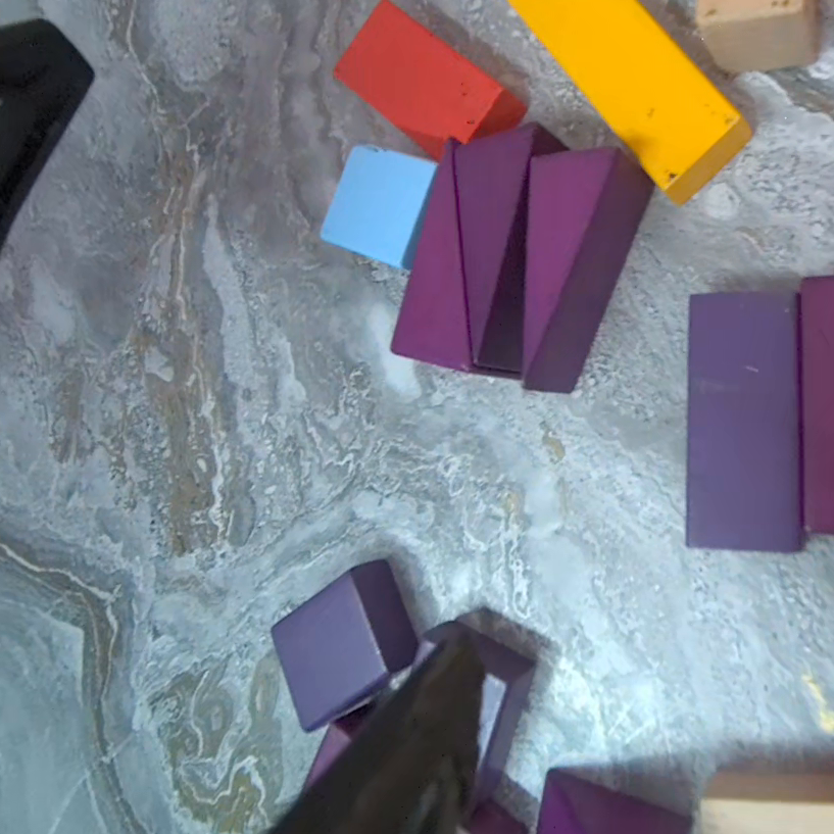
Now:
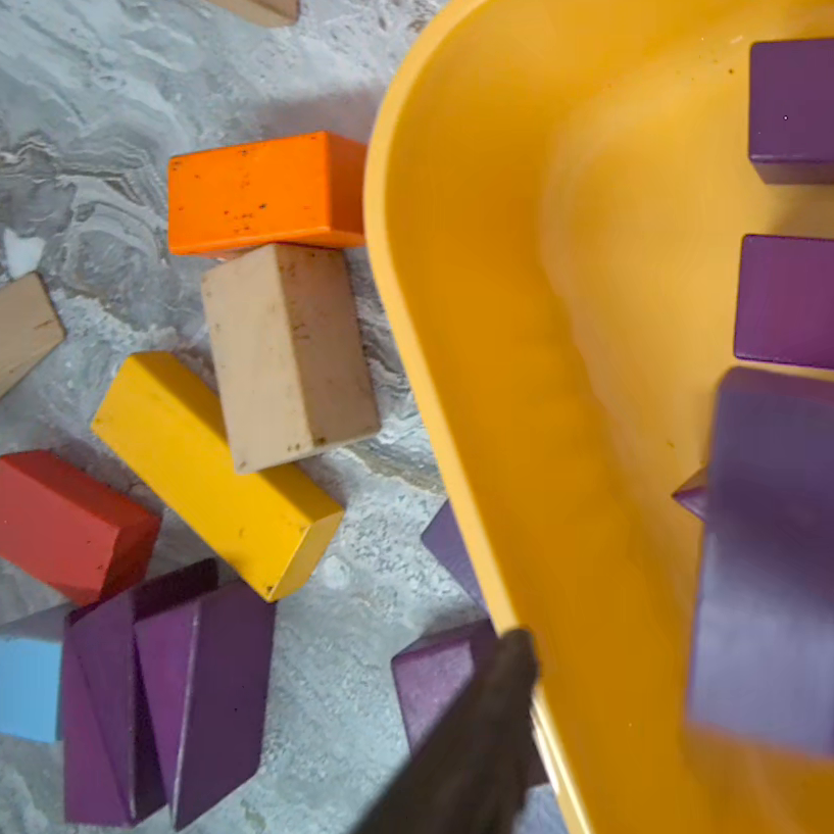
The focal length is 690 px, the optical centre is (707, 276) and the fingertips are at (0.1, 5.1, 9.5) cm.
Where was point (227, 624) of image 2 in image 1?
[618, 198]
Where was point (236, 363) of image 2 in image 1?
out of view
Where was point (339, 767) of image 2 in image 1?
[673, 409]
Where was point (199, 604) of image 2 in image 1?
[609, 156]
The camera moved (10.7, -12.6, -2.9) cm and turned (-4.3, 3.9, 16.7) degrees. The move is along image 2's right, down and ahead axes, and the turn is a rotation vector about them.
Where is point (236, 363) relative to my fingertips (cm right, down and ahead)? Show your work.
Match in image 1: out of view, so can't triangulate
Depth ≈ 20.7 cm
Right of the camera = (x − centre x) × depth ÷ focal length = (236 − 707) × 20.7 ÷ 690 = -14.1 cm
Down from the camera = (y − centre y) × depth ÷ focal length = (363 − 276) × 20.7 ÷ 690 = 2.6 cm
Offset = (right, down, depth) − fingertips = (-14.1, 2.6, 20.7) − (0.1, 5.1, 9.5) = (-14.2, -2.5, 11.2) cm
Between the fingers? no
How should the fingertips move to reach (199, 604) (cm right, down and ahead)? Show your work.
Match in image 1: (609, 156)
Lens distortion: small
Corrected for the turn = (609, 156) rotated by (4.3, -3.9, -16.7) degrees = (520, 142)
Parallax in y = 142 − 604 = -462 px
Pixels from centre = 142 − 276 = -134 px
Depth = (focal length × move down − pixels from centre × move ahead) ÷ parallax = (690 × (-12.6) − (-134) × (-2.9)) ÷ (-462) = (-8694 − 388.6) ÷ (-462) = -9082.6 ÷ (-462) = 19.7 cm
Right of the camera ≈ -14.6 cm
Down from the camera ≈ 8.8 cm
Offset = (right, down, depth) − fingertips = (-14.6, 8.8, 19.7) − (0.1, 5.1, 9.5) = (-14.7, 3.7, 10.2) cm
Between the fingers? no
